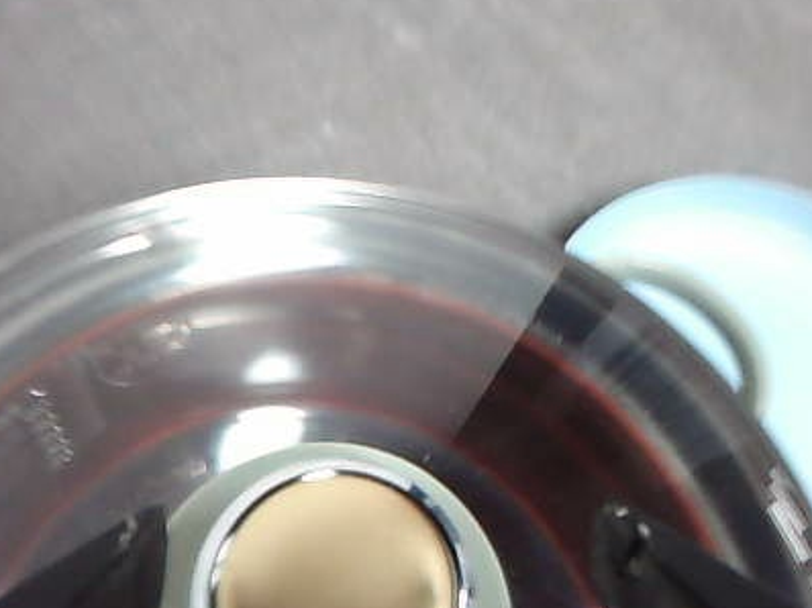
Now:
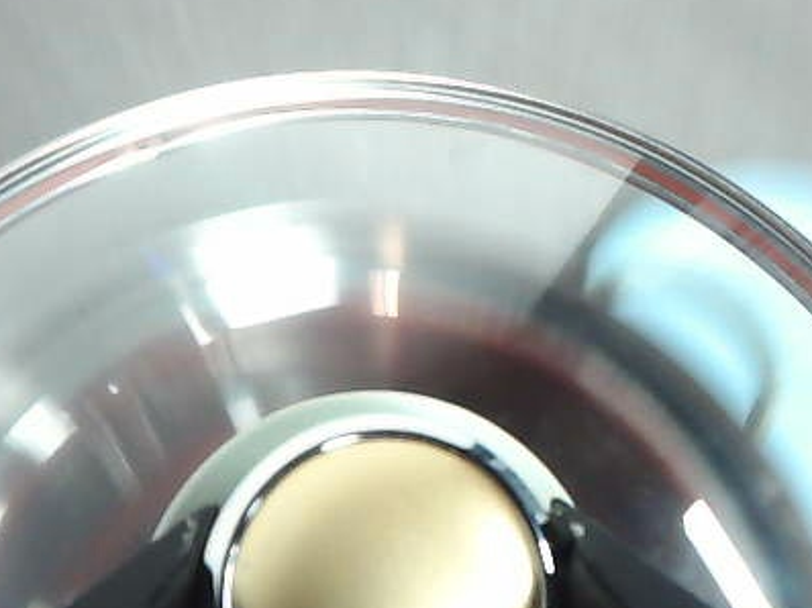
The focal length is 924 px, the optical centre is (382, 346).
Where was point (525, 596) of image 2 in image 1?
moved
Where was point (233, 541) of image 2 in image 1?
moved
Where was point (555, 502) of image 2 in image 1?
moved
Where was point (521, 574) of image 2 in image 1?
moved
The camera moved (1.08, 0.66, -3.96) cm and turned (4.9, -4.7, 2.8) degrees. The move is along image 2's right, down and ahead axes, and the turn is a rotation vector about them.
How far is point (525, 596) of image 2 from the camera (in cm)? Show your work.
In image 1: it moved, so can't triangulate
Depth by eye: about 11.0 cm
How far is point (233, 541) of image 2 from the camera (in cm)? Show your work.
In image 1: it moved, so can't triangulate
Depth by eye: about 11.3 cm
